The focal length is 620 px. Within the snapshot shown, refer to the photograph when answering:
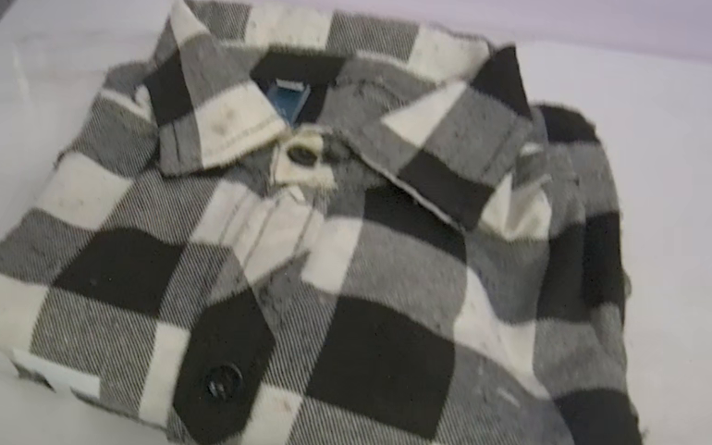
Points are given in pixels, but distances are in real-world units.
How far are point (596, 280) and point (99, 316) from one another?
0.580 feet

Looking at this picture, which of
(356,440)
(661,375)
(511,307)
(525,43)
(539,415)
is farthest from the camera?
(525,43)

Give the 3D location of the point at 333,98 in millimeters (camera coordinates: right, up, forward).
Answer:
(-13, 47, 277)

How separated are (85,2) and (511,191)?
0.288 metres

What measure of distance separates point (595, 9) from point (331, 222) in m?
0.289

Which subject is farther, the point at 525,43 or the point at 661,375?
the point at 525,43

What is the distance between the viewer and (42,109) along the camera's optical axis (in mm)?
315

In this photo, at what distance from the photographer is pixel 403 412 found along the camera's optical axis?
7.37 inches

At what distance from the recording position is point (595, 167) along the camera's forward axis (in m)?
0.292

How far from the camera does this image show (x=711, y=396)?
266 mm

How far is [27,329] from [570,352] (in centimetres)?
17.8

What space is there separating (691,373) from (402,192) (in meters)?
0.126

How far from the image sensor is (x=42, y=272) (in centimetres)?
18.9

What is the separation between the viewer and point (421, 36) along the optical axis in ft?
1.019

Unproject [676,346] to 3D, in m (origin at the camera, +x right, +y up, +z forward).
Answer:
(0.118, -0.048, 0.281)

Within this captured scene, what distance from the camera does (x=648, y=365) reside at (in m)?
0.271

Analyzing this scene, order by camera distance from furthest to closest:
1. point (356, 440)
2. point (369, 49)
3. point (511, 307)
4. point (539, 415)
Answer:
point (369, 49) > point (511, 307) > point (539, 415) > point (356, 440)

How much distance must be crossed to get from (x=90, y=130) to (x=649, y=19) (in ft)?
1.141

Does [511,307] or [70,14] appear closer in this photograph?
[511,307]

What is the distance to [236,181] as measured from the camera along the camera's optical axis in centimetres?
23.8

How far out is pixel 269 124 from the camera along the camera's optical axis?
253 millimetres

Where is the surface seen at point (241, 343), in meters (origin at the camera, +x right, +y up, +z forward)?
(-0.035, -0.034, 0.184)
